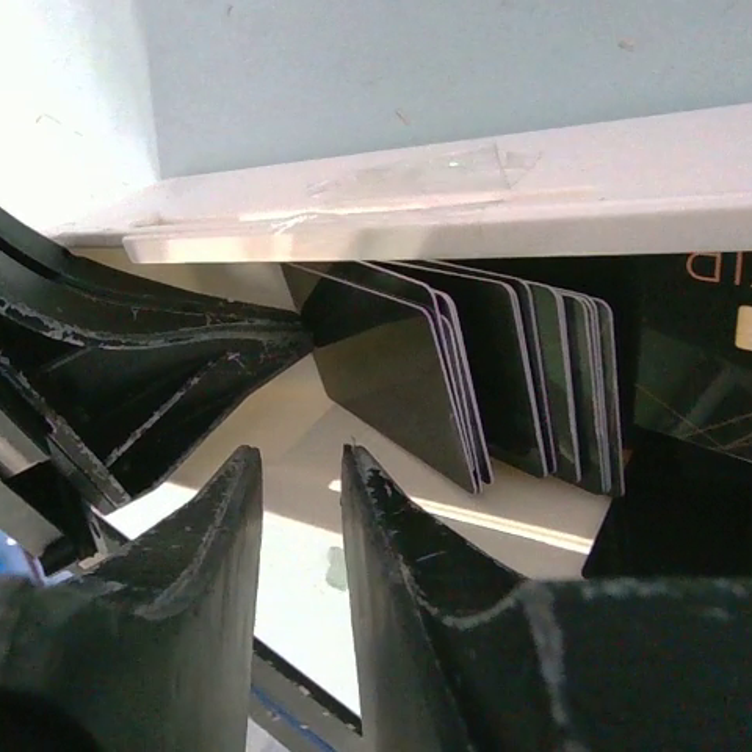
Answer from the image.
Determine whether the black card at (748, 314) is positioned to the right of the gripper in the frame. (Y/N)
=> Y
